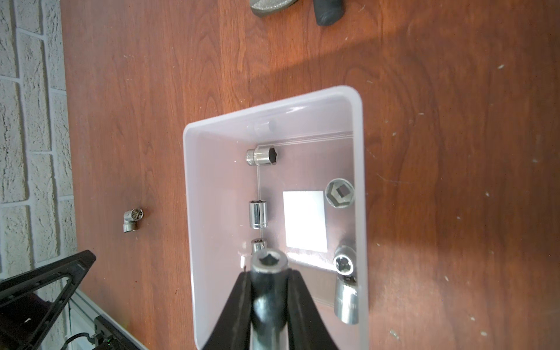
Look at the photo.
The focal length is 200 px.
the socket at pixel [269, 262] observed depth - 8.0 centimetres
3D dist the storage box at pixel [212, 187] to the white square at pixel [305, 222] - 7.9 centimetres
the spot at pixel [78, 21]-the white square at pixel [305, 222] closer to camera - the white square at pixel [305, 222]
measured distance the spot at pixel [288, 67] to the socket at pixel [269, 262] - 14.7 centimetres
